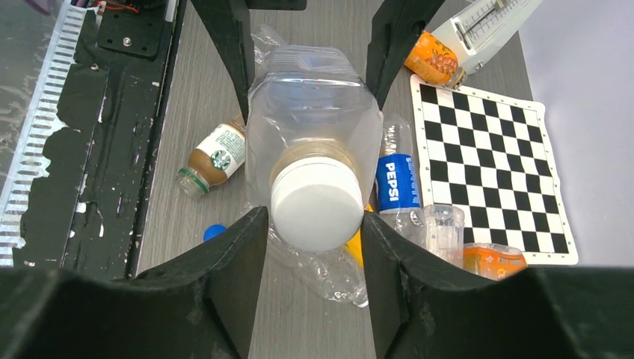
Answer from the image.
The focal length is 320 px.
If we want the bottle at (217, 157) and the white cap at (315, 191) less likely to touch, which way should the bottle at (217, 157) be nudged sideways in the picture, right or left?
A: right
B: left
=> B
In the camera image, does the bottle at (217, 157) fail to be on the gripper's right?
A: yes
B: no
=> A
